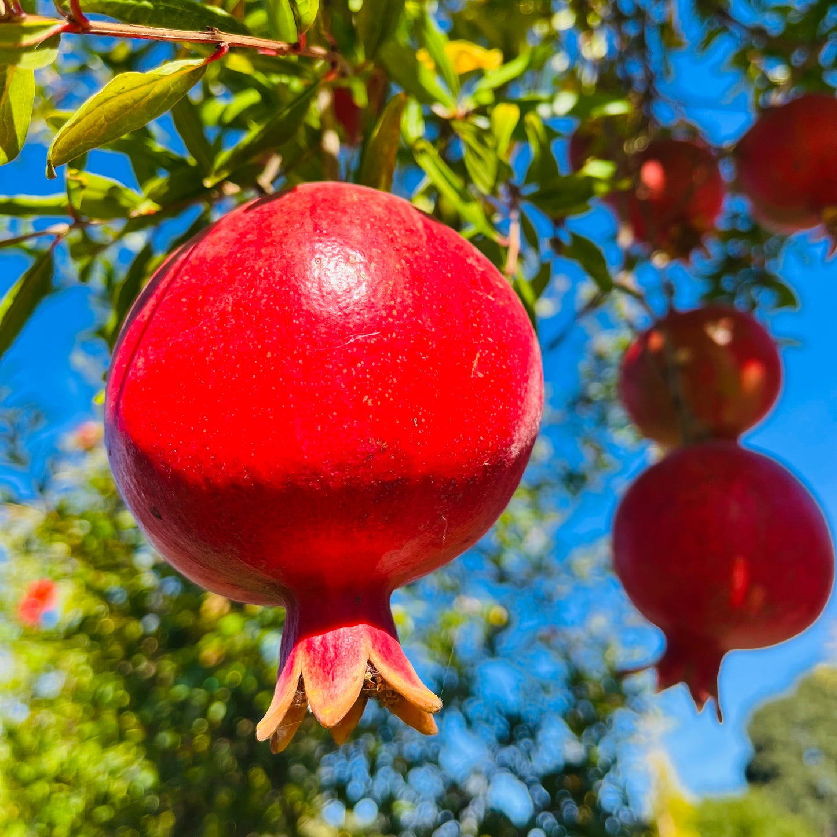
Q1. Is the blurred red pomegranate located at 700,375 nearer the camera than the green leaf located at 122,109, or is it the reverse?
(1) the green leaf (2) the blurred red pomegranate
A1. (1) the green leaf

Q2. What's the ripe red pomegranate located at 323,425's width?
(1) 20.8 cm (2) 4.4 cm (3) 9.6 cm (4) 45.2 cm
A2. (3) 9.6 cm

Q3. Confirm or deny: the blurred red pomegranate located at 700,375 is wider than 11 cm.
(1) No (2) Yes
A3. (1) No

Q4. I'd like the distance from the camera to the ripe red pomegranate located at 323,425.
(1) 24.9 cm (2) 16.3 cm (3) 38.0 cm (4) 58.0 cm
A4. (1) 24.9 cm

